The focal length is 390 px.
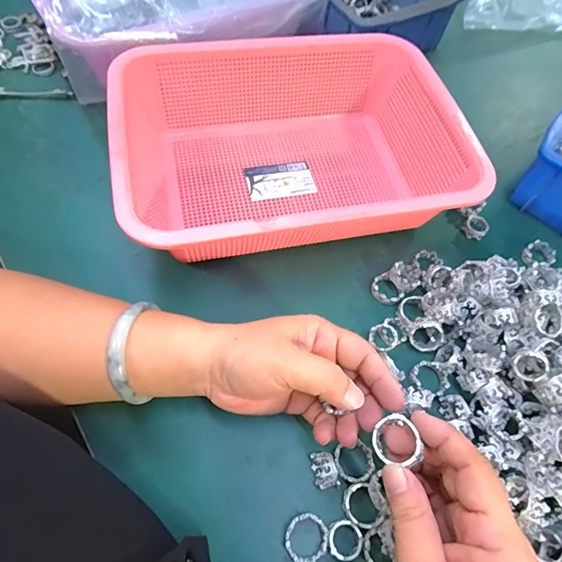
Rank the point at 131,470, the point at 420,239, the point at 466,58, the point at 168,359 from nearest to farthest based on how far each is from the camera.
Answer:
1. the point at 168,359
2. the point at 131,470
3. the point at 420,239
4. the point at 466,58

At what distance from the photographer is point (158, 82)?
37.8 cm

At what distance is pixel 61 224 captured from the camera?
0.357m

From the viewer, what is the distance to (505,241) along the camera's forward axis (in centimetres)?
39.2

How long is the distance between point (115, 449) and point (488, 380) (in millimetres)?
272

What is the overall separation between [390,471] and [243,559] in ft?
0.398

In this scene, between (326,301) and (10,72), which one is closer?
(326,301)

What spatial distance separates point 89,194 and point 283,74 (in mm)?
229

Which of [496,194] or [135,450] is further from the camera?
[496,194]

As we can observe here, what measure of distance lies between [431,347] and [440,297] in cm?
4.3

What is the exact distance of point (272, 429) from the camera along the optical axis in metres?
0.292

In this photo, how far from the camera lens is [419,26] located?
48.2 cm

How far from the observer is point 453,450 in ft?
0.667

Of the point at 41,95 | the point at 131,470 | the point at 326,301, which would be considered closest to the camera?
the point at 131,470

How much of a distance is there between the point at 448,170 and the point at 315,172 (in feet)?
0.423

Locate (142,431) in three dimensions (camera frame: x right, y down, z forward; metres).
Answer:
(-0.099, 0.107, 0.279)

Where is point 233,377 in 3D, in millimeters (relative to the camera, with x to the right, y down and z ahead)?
(-28, 57, 231)

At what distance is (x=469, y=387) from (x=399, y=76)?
0.315m

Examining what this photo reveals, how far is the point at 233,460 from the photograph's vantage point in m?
0.281

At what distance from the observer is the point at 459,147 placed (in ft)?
1.147

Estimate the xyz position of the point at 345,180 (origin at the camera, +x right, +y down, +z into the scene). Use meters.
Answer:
(0.068, -0.105, 0.412)

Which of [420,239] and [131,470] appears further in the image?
[420,239]

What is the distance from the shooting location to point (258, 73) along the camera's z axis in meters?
0.396
